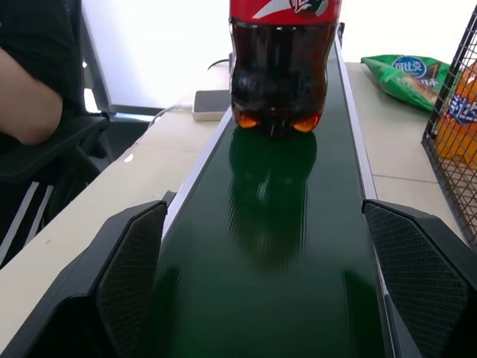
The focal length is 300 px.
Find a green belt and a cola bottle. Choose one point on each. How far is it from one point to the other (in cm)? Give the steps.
Green belt: at (303, 289), depth ≈ 10.0 cm
Cola bottle: at (282, 37), depth ≈ 15.2 cm
Difference across the image ≈ 11.1 cm
Depth difference = 15.2 − 10.0 = 5.2 cm
Total distance = √(difference across the image² + depth difference²) = √(11.1² + 5.2²) = 12.3 cm
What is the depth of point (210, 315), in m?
0.093
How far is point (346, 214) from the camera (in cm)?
12.8
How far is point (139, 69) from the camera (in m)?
0.928
